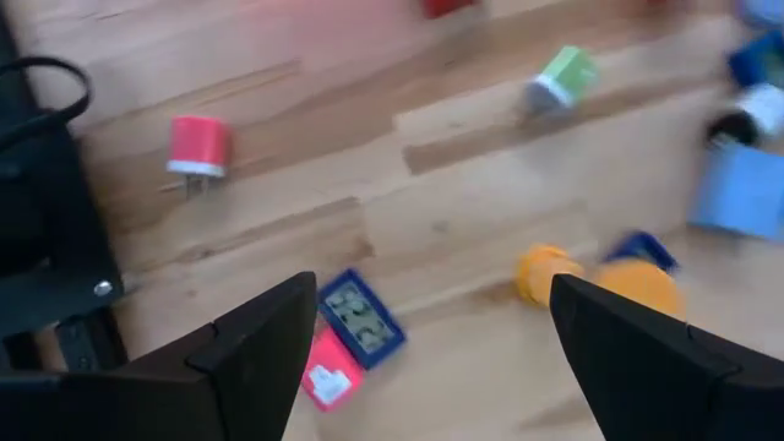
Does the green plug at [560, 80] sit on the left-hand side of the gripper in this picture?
No
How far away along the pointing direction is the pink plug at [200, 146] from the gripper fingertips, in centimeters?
14.4 centimeters
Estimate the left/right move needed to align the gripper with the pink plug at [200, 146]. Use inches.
Left 5.1 inches
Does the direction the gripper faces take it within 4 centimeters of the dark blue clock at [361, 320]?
No
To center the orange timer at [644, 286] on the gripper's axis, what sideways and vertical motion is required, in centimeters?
Right 10.7 centimeters, down 3.5 centimeters
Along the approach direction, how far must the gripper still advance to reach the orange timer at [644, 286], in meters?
0.067 meters
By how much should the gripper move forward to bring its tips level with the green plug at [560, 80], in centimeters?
16.7 centimeters
